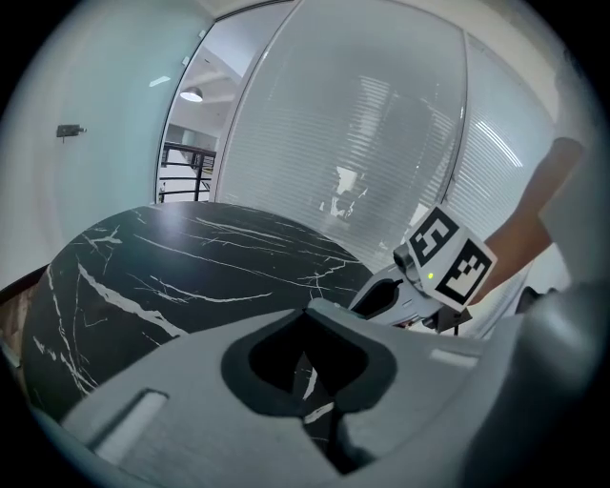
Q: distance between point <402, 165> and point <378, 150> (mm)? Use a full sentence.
The actual distance between point <402, 165> and point <378, 150> is close to 119 millimetres.
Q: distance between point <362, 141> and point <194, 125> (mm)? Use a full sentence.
The actual distance between point <362, 141> and point <194, 125> is close to 6155 millimetres.
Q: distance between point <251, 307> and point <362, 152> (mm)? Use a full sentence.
The actual distance between point <251, 307> and point <362, 152> is close to 656 millimetres.
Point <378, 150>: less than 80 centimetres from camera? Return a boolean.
True
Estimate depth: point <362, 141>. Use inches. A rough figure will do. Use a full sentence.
Point <362, 141> has a depth from the camera of 20 inches.
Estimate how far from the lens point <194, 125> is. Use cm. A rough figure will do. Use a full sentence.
The distance between the lens and point <194, 125> is 341 centimetres.
